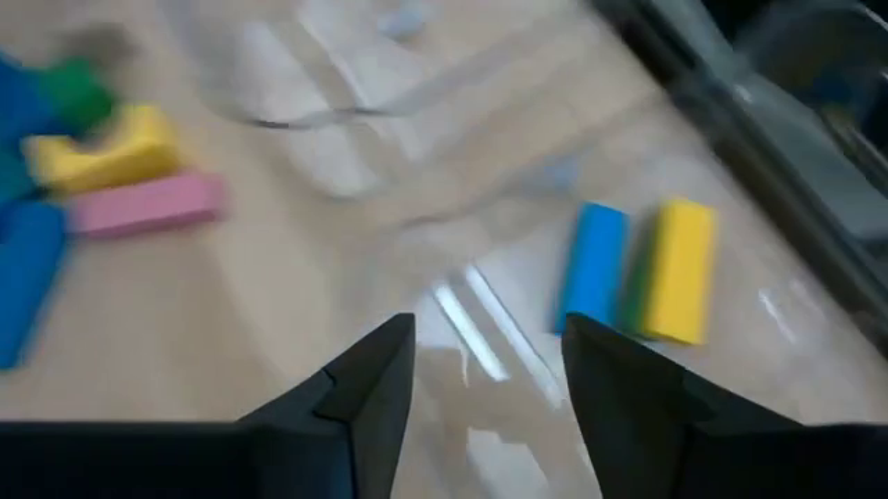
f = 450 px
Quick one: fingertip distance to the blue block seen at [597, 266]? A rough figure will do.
Roughly 157 millimetres.
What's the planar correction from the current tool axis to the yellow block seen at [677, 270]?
Move 110 millimetres to the right and 37 millimetres down.
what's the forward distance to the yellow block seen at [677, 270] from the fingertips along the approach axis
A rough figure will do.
123 millimetres from the fingertips.
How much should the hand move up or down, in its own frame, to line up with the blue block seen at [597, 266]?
The gripper's vertical error to the blue block seen at [597, 266], expressed in its own frame, is 40 millimetres down.
